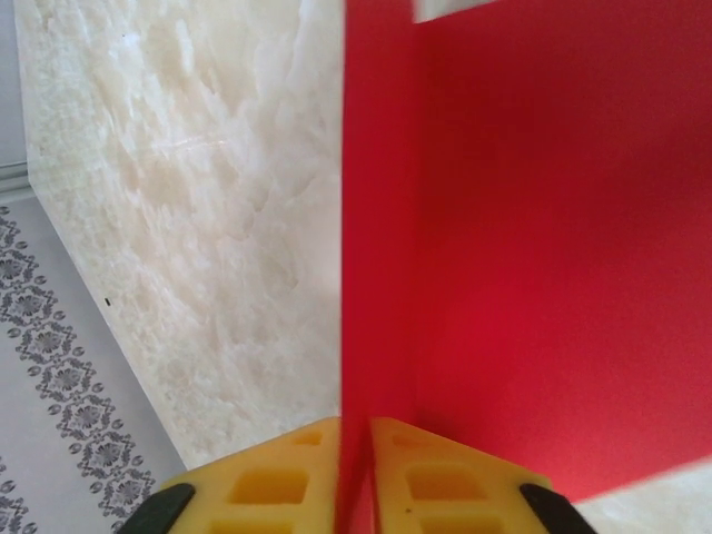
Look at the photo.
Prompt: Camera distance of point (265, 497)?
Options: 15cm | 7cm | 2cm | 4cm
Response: 7cm

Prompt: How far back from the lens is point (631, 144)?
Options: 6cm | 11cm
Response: 11cm

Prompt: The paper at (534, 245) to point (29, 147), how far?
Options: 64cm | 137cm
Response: 64cm

